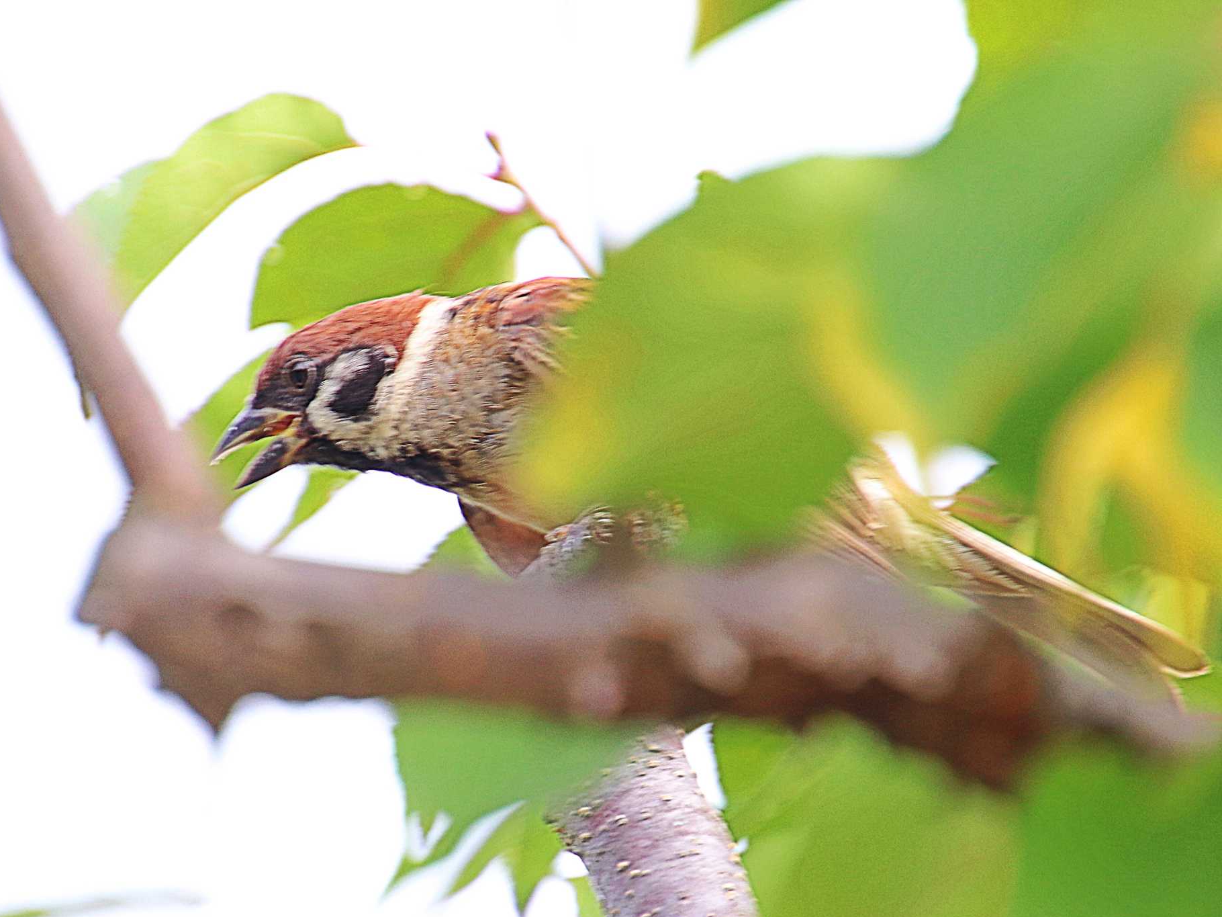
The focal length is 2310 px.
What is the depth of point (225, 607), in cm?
27.0
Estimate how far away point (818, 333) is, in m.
0.293
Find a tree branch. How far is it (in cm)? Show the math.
Position in the image: (609, 649)
Opposite edges: (89, 600), (1211, 724)
Apparent span = sqrt((1211 - 89)**2 + (724 - 600)**2) = 1129 px
True span ~ 13.5 cm
Depth = focal length * true span / apparent span = 2310 * 13.5 / 1129 = 27.6 cm
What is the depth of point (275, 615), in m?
0.270
